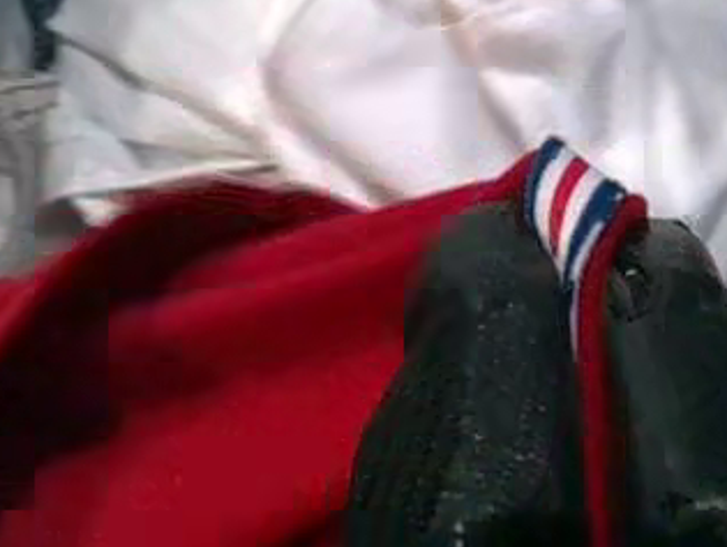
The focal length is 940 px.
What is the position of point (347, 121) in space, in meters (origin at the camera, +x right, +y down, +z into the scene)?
(-0.003, -0.028, 0.174)

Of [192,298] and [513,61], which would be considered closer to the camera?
[192,298]

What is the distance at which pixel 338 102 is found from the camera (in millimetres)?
177

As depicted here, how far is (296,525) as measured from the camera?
0.360 ft

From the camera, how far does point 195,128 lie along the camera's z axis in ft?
0.764

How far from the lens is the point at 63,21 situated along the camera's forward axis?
279 mm

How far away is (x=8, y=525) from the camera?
120 millimetres

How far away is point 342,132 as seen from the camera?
0.174 metres

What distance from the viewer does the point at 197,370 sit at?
124 millimetres

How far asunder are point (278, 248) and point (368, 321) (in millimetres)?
21

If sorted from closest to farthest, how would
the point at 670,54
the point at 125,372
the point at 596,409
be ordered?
the point at 596,409, the point at 125,372, the point at 670,54

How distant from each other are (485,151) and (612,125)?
2.2 cm

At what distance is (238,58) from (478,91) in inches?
3.20

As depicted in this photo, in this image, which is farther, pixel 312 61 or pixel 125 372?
pixel 312 61

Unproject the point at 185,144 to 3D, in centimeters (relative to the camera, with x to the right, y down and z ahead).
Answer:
(-4.3, -3.2, 23.5)

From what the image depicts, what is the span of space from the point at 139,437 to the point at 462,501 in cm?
7.3

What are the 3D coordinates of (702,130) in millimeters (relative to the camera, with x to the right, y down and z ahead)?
(58, -24, 153)

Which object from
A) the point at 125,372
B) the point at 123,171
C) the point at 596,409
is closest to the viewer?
the point at 596,409

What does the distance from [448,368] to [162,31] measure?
0.674 feet

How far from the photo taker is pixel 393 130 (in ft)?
0.551

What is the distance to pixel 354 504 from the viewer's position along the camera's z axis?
6.3cm

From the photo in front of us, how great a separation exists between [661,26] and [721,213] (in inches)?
2.06

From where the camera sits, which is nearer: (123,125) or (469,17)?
(469,17)
